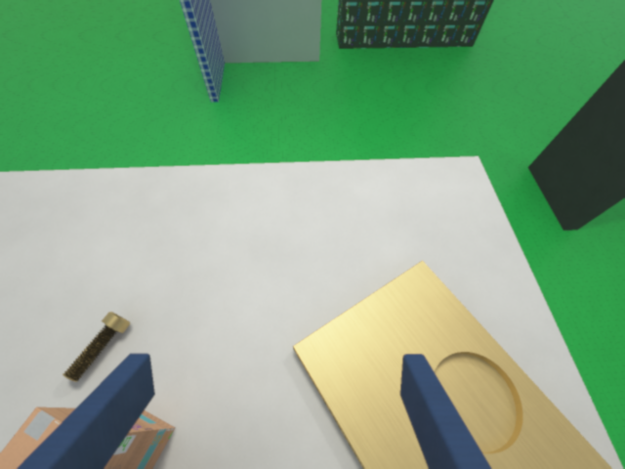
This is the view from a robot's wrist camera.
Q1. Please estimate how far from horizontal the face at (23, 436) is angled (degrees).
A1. Roughly 0°.

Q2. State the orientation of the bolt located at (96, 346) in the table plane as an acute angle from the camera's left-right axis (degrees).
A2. Roughly 64°.

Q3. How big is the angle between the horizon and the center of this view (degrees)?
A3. Roughly 59°.

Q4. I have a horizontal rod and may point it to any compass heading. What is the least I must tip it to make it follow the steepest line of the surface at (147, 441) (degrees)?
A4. Roughly 90°.

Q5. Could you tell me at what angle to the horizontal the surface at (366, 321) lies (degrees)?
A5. Roughly 0°.

